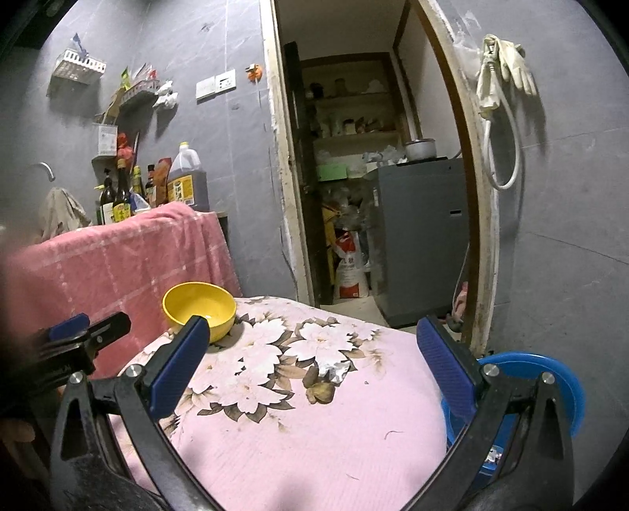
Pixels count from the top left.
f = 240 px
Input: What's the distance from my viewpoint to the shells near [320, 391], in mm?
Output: 281
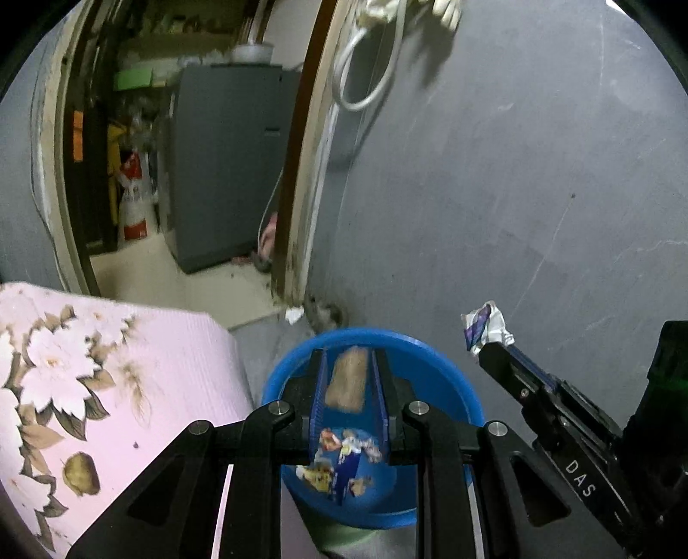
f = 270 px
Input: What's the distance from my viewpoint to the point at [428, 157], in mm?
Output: 555
